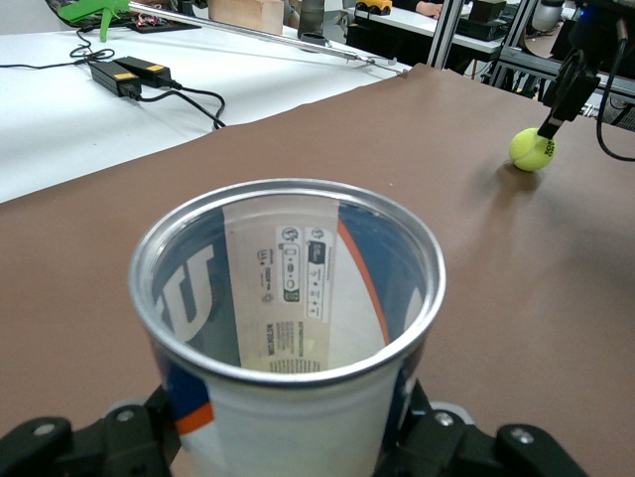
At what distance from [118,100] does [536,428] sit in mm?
766

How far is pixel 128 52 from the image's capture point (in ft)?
2.884

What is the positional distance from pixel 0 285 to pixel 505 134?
2.654ft

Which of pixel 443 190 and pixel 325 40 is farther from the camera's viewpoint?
pixel 325 40

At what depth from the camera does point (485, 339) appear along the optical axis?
35.1 cm

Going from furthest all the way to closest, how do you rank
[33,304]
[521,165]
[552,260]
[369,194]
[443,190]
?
[521,165] → [443,190] → [552,260] → [33,304] → [369,194]

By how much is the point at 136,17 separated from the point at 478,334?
3.900 feet

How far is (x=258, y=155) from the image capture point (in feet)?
1.848

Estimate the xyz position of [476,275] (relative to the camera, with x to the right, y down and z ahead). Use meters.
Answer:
(0.170, 0.036, 0.418)

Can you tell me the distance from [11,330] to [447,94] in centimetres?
91.2

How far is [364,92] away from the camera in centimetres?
84.1

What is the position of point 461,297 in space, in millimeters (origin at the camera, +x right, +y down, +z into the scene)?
(143, 56, 389)

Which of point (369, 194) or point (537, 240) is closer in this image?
point (369, 194)

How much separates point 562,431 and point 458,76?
3.245 ft

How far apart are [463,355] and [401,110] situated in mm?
578

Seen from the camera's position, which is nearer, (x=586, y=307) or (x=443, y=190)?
(x=586, y=307)

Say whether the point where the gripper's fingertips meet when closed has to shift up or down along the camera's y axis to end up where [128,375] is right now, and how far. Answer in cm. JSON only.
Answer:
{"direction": "down", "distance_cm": 3.6}

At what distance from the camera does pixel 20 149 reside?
0.514 meters

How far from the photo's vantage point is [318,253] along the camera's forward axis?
166 millimetres

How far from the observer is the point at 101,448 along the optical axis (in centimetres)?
10.0

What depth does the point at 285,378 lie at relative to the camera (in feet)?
0.290

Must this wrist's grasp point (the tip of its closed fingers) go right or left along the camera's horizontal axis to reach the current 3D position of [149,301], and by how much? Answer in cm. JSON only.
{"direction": "left", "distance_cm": 3.7}

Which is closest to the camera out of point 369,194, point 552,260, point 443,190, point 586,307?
point 369,194

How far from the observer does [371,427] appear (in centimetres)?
10.7

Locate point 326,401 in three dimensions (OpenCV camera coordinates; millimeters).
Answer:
(2, 38, 92)

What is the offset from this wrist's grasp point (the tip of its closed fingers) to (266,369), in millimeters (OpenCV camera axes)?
(-16, -1, 23)

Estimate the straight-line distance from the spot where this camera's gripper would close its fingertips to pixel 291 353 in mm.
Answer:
27
